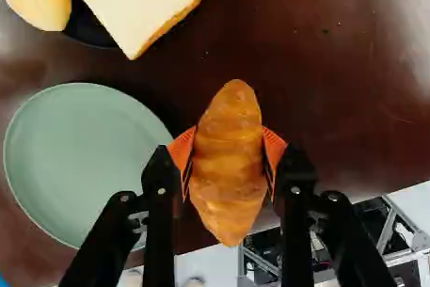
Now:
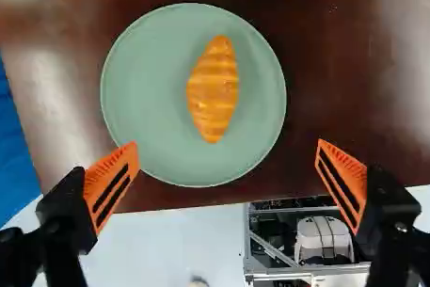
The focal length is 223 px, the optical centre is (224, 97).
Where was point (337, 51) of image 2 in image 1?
hidden
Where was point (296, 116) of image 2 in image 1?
hidden
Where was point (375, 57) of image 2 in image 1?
[261, 92]
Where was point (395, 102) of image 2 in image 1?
[296, 130]
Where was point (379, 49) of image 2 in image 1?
[263, 83]
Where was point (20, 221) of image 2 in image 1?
hidden
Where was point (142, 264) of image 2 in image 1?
out of view
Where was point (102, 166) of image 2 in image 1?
moved
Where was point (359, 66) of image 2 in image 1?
hidden
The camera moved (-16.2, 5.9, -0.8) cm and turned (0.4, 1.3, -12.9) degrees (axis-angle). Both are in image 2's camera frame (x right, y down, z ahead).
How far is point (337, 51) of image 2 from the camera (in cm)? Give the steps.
In image 1: hidden, so can't triangulate
Estimated depth ≈ 29.8 cm
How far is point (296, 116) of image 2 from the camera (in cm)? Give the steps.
In image 1: hidden, so can't triangulate
Estimated depth ≈ 32.0 cm
